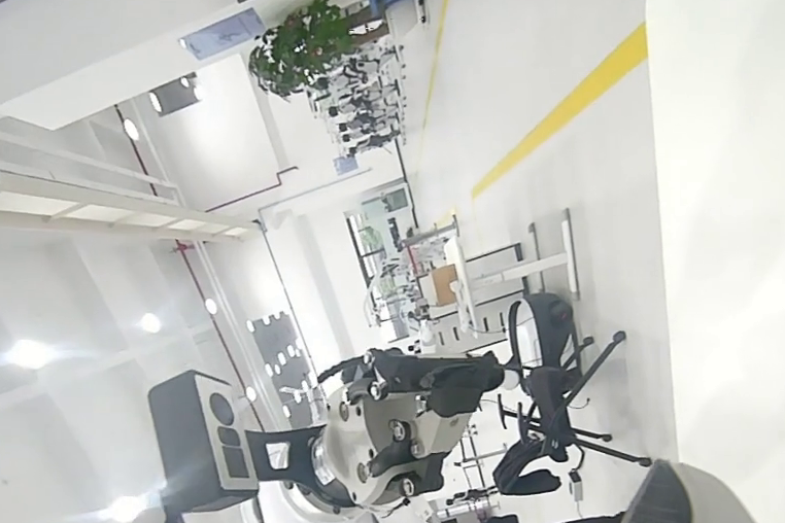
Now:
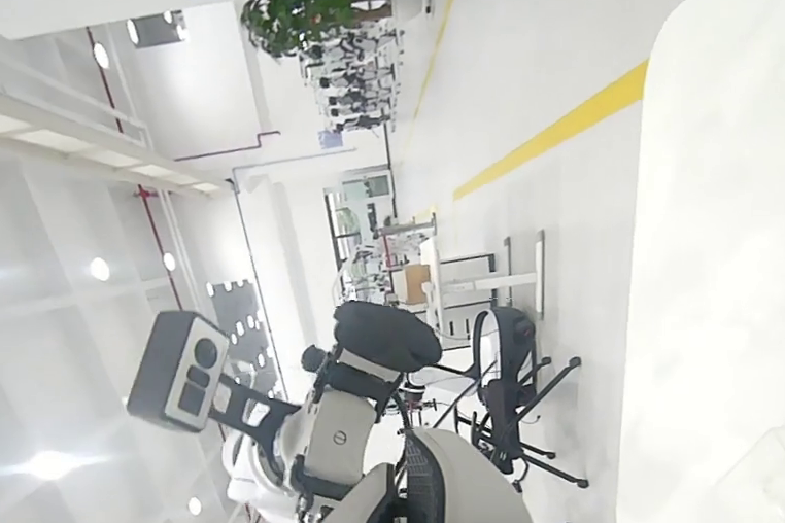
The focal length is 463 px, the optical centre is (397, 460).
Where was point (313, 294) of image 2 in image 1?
[346, 315]
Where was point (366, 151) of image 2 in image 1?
[381, 169]
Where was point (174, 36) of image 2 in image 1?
[192, 98]
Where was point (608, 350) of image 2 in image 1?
[651, 318]
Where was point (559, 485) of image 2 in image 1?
[620, 467]
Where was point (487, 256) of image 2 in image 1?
[513, 246]
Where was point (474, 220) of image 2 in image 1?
[495, 214]
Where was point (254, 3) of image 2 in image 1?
[259, 50]
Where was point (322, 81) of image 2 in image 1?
[331, 111]
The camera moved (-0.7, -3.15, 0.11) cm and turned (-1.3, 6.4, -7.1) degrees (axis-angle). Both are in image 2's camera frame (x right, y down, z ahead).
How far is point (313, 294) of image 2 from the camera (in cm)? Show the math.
In image 1: (346, 315)
Lens distortion: small
Without the rotation = (346, 315) rotated by (1.3, -6.4, 7.1) degrees = (312, 292)
Parallax in y = 292 - 294 = -2 px, too small to triangulate
Depth by eye ≈ 688.8 cm
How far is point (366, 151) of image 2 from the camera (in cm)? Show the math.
In image 1: (381, 169)
Lens distortion: small
Without the rotation = (381, 169) rotated by (1.3, -6.4, 7.1) degrees = (366, 149)
Parallax in y = 149 - 151 = -2 px, too small to triangulate
Depth by eye ≈ 659.8 cm
